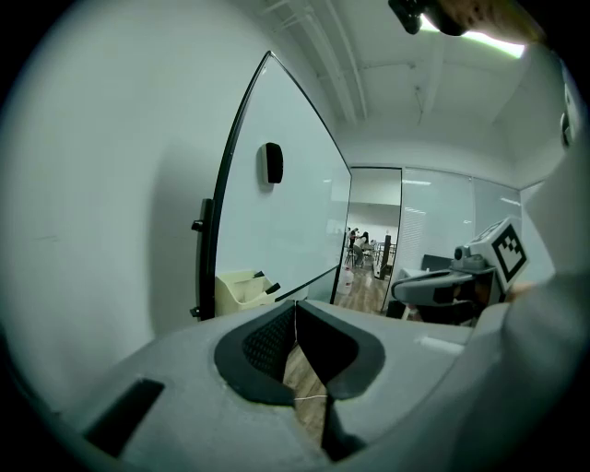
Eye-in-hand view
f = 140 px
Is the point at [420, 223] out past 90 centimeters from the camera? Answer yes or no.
Yes

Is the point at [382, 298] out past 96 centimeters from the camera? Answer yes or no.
Yes

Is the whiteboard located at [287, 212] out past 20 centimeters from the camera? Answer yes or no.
Yes

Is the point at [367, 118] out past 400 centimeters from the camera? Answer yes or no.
No

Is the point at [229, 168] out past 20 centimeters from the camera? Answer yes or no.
Yes

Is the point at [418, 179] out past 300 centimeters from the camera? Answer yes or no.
No

